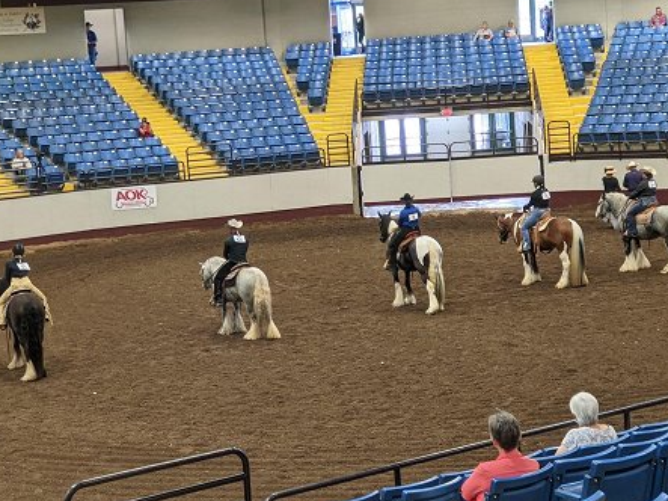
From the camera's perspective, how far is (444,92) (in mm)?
36046

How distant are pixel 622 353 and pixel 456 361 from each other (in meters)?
2.12

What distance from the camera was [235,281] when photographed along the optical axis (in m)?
17.8

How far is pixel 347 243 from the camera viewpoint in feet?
89.3

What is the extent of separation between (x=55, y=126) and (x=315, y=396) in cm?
2137

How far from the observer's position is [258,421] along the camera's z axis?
1360 cm

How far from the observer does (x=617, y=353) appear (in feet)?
51.4

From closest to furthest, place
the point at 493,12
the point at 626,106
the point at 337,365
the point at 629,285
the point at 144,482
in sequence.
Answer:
the point at 144,482, the point at 337,365, the point at 629,285, the point at 626,106, the point at 493,12

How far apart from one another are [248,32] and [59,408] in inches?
1061

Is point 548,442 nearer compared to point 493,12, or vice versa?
point 548,442

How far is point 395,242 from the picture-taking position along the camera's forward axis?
1965 centimetres

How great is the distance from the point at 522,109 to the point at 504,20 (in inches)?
223

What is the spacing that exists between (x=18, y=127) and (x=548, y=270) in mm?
17301

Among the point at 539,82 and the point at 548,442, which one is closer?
the point at 548,442

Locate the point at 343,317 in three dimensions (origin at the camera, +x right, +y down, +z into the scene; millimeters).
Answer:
(142, 1052, 19189)

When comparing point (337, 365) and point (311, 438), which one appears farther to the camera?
point (337, 365)

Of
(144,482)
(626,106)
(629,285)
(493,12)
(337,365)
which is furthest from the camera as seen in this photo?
(493,12)

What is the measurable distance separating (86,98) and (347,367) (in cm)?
2205

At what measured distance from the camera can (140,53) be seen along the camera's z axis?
39125 mm

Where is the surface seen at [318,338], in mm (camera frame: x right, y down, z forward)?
(-218, 1276, 17709)

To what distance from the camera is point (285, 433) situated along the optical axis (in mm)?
13048

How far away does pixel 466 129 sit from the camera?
3831 centimetres

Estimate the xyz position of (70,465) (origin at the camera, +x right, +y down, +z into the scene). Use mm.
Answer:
(-2670, 2174, 12412)
